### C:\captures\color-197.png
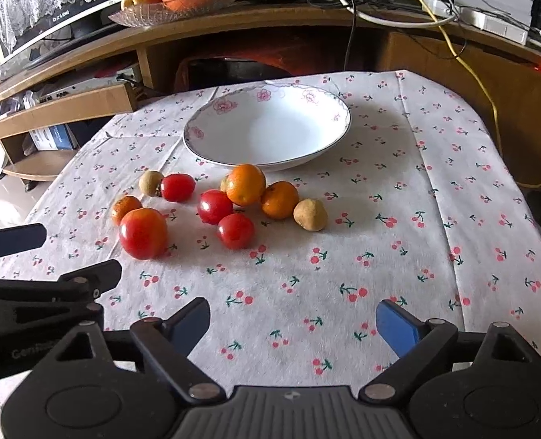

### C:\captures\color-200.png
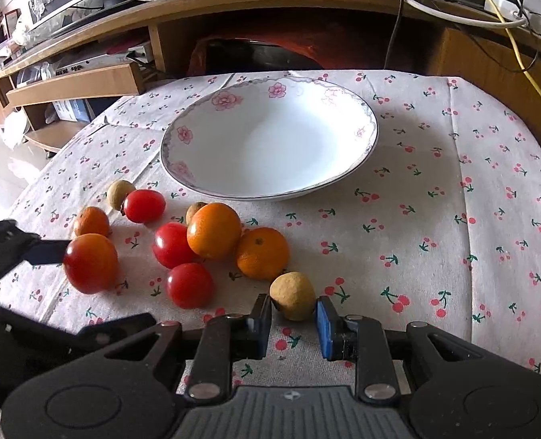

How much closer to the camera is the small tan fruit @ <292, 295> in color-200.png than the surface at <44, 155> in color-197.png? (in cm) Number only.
58.4
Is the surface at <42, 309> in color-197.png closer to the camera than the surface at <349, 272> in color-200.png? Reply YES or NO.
YES.
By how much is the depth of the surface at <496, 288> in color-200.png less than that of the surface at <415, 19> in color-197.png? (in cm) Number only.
17.5
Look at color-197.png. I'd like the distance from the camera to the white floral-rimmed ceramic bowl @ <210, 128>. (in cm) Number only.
34.2
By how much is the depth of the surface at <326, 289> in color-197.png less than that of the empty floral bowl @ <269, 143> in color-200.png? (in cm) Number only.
6.4
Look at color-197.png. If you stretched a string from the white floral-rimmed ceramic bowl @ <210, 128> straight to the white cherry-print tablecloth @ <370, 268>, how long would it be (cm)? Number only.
24.5
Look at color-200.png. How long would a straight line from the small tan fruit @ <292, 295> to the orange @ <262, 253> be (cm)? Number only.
4.1
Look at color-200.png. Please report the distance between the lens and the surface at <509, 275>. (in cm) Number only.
15.4
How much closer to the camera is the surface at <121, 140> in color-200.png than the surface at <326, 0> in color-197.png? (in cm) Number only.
8.3
